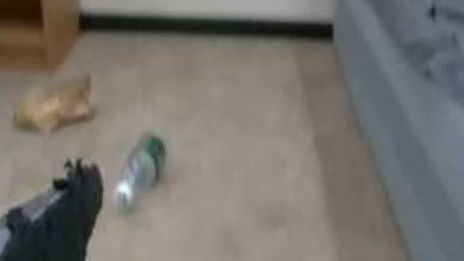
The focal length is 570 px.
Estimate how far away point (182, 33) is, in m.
1.863
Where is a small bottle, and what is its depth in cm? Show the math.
Pixel: (147, 158)
Edges: (123, 209), (158, 138)
Apparent size = √((158 − 123)² + (209 − 138)²) = 79 px
Physical size ≈ 14.0 cm
Distance = focal length × physical size / apparent size = 570 × 14.0 / 79 = 101.0 cm
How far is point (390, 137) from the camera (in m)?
1.036
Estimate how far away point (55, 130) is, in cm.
126.7
